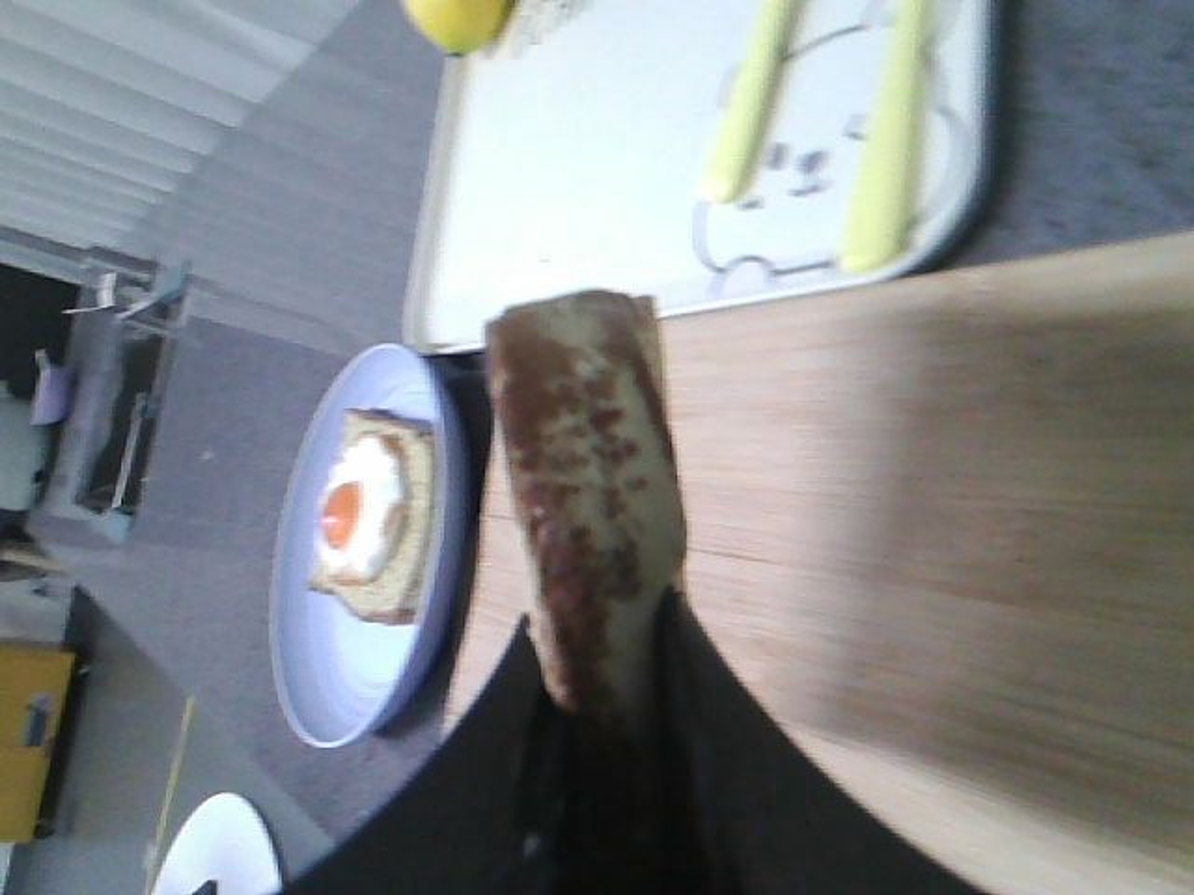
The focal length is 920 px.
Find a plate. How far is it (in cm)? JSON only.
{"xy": [346, 672], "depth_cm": 53.1}
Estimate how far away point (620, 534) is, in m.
0.090
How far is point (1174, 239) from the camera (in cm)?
20.7
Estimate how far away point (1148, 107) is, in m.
0.237
